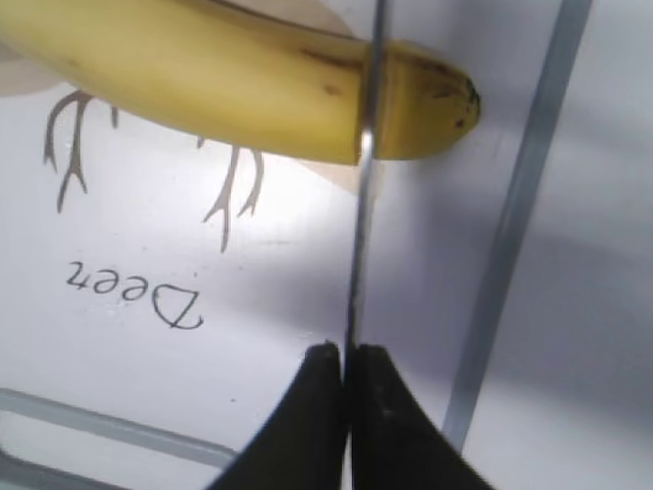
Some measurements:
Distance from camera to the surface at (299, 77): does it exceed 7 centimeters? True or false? True.
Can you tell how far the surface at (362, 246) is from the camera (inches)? 7.3 inches.
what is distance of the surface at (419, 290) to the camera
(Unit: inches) 7.4 inches.
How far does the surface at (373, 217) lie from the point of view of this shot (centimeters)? 18.4 centimeters.
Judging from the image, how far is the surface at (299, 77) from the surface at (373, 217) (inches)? 2.2 inches.
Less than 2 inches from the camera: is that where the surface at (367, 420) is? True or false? False.
